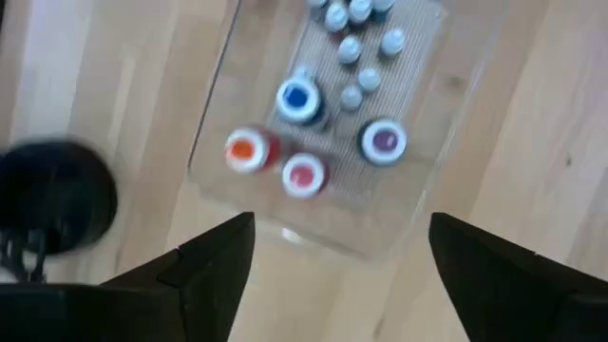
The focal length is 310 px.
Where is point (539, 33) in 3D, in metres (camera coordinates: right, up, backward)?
(0.204, 0.123, -0.267)

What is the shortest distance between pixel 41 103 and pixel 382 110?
0.359m

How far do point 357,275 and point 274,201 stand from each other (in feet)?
0.360

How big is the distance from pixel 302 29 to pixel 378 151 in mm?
161

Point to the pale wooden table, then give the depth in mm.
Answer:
(550, 123), 271 mm

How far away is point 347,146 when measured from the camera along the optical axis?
0.293m

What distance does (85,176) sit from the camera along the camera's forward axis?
0.307 metres

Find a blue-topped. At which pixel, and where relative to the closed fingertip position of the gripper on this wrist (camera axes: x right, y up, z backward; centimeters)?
(296, 98), offset (-1.7, 6.8, -9.1)

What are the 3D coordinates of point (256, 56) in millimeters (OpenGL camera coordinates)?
(-49, 114, -297)

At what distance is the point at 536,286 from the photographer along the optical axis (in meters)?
0.060

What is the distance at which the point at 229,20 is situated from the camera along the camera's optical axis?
298mm

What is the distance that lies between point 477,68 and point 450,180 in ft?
0.337

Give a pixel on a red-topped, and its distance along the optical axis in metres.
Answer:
(303, 175), 0.200 metres

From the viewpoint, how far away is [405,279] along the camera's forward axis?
0.972ft

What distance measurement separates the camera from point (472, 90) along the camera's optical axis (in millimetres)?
277

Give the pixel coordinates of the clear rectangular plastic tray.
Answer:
[404,214]

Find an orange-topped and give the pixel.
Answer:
[245,150]

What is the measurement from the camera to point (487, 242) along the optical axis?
0.081m

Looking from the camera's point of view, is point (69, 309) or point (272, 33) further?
point (272, 33)

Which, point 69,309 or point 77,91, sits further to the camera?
point 77,91

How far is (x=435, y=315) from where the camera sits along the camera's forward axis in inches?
11.65

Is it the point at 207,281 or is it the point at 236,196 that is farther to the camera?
the point at 236,196
